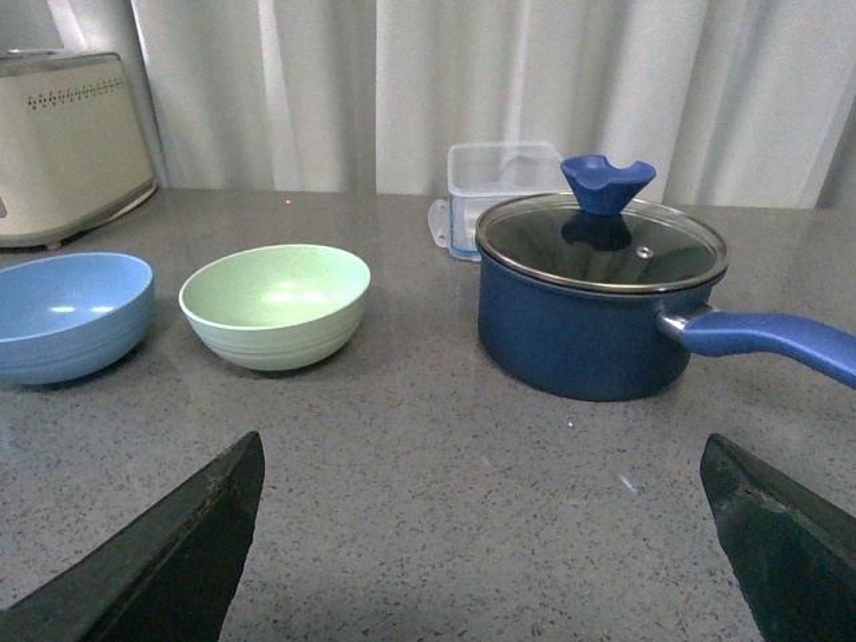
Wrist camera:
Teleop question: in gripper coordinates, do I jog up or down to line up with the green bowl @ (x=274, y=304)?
Down.
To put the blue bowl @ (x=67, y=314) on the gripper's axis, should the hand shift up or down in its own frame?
Down.
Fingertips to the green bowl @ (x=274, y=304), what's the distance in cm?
35.4cm.
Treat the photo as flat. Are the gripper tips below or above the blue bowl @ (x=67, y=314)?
Below.
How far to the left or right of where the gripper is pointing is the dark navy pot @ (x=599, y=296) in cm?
Right by 8.7cm.
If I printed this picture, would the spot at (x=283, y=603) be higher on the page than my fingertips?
No.
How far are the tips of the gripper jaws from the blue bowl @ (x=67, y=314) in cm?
43.8cm.
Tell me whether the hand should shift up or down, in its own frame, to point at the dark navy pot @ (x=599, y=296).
Down.
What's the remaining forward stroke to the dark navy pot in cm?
19.1cm.
